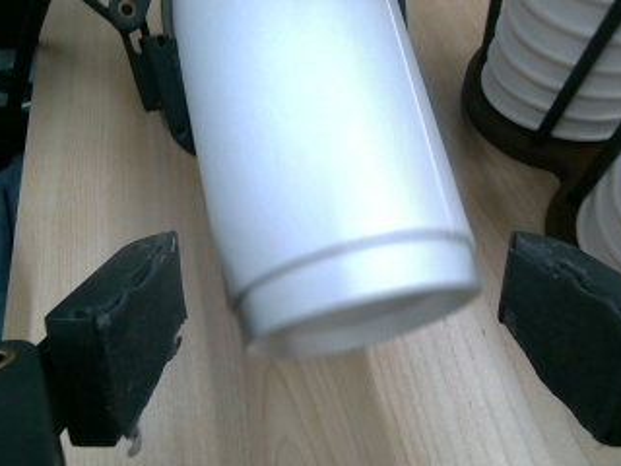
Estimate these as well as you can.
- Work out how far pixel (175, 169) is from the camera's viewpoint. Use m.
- about 0.246 m
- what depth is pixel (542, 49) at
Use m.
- about 0.186 m
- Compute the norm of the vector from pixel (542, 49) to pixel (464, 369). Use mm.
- about 145 mm
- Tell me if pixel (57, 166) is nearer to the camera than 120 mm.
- nope
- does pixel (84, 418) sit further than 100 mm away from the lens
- nope
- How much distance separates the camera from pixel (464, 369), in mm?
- about 179 mm
